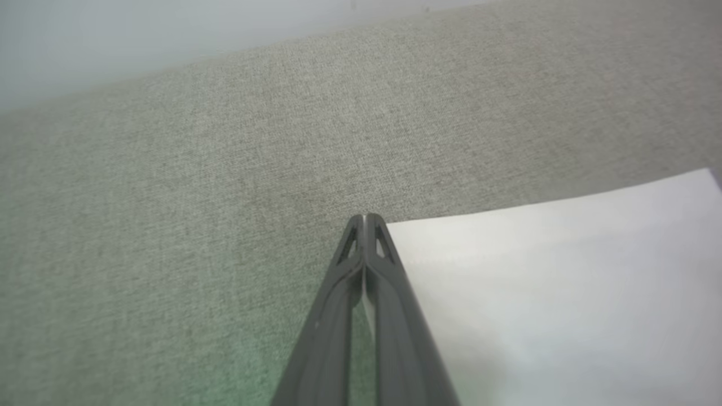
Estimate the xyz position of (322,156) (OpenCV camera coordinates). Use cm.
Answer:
(-1.7, -2.5, 11.6)

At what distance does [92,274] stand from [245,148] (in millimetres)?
74

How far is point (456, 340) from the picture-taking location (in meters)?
0.089

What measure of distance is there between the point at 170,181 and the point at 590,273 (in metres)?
0.167

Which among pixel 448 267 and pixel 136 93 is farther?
pixel 136 93

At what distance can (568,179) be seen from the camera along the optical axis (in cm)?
11.1

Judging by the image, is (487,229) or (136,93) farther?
(136,93)

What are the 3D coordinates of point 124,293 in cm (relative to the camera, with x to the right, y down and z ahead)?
(-8.4, 2.8, 9.4)

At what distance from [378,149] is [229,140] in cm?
6.6

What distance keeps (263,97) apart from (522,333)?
14.7cm

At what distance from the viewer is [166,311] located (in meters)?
0.092

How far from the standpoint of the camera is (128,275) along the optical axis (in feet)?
0.317

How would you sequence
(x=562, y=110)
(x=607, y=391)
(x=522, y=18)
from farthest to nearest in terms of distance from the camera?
1. (x=522, y=18)
2. (x=562, y=110)
3. (x=607, y=391)

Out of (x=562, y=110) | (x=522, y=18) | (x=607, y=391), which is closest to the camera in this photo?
(x=607, y=391)

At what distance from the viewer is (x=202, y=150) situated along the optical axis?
0.119 meters

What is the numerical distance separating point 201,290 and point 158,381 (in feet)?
0.099

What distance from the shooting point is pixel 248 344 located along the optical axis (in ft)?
0.288

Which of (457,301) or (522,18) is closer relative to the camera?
(457,301)

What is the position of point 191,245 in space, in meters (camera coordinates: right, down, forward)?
(-0.063, 0.011, 0.101)

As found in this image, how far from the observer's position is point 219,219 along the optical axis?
0.105 meters

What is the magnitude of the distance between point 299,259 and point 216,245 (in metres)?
0.032

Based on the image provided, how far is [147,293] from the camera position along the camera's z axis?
0.094m

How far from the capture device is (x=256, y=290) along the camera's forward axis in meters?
0.094
